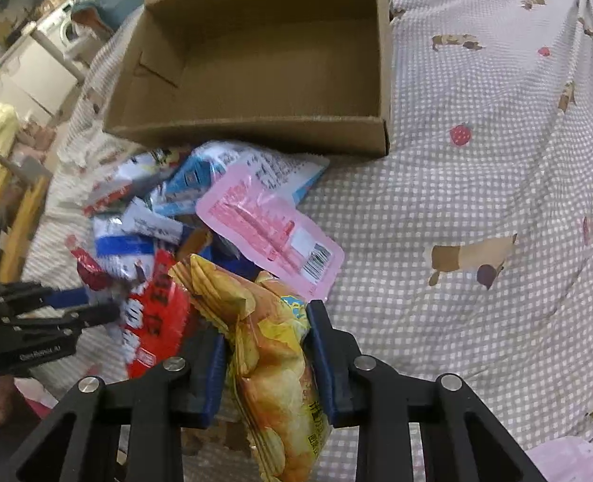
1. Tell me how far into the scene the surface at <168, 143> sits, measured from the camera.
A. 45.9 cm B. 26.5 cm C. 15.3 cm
B
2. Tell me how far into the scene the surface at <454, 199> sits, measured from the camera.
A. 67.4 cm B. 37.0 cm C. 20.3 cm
C
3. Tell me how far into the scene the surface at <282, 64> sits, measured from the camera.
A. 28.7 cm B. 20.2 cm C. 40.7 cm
A
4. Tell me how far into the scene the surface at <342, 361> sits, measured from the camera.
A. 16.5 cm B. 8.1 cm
B
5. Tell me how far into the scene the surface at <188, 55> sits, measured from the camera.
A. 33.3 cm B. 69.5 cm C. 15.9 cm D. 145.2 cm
A
